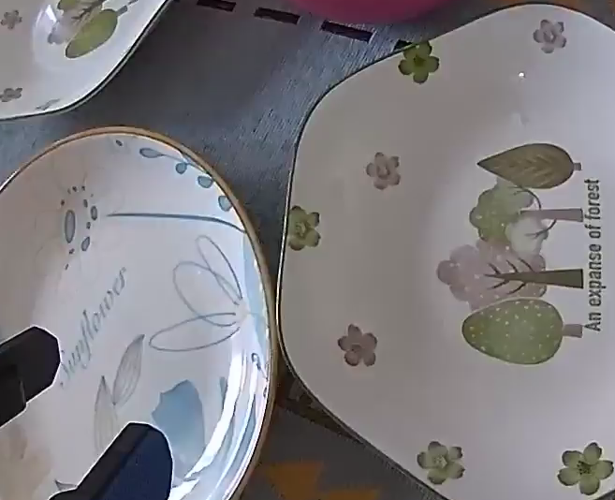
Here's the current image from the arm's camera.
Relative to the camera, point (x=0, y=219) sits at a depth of 0.290 m.
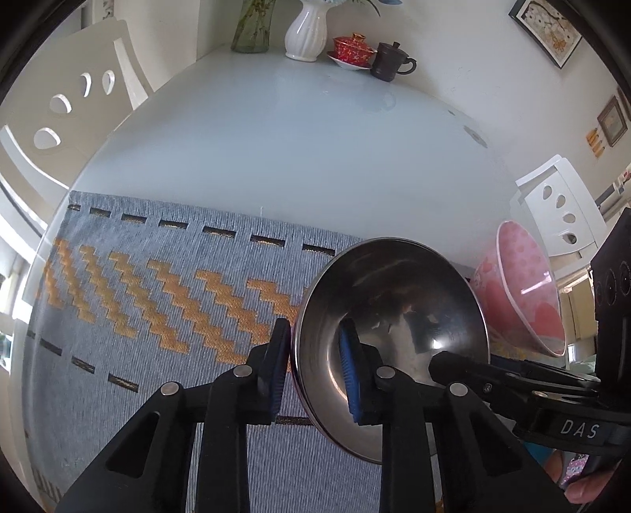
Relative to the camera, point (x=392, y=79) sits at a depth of 0.461 m.
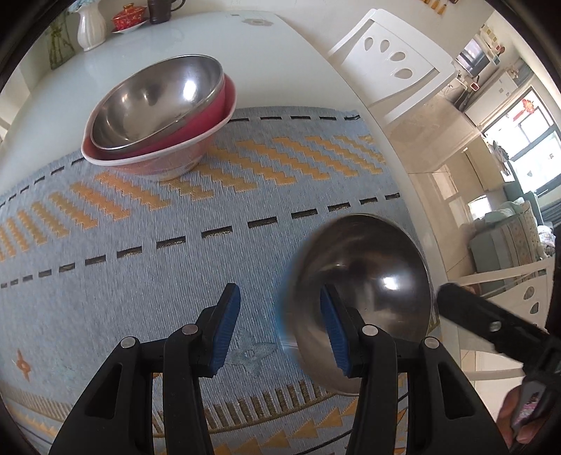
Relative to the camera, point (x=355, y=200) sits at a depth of 0.214 m.
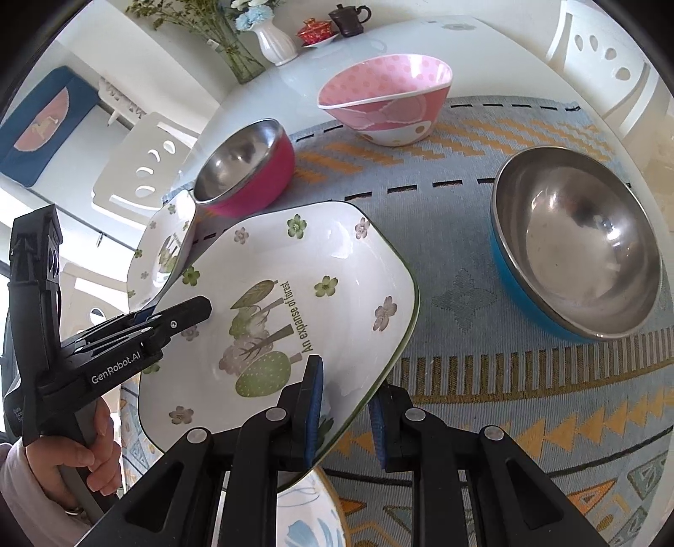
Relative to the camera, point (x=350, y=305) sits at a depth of 0.145 m.
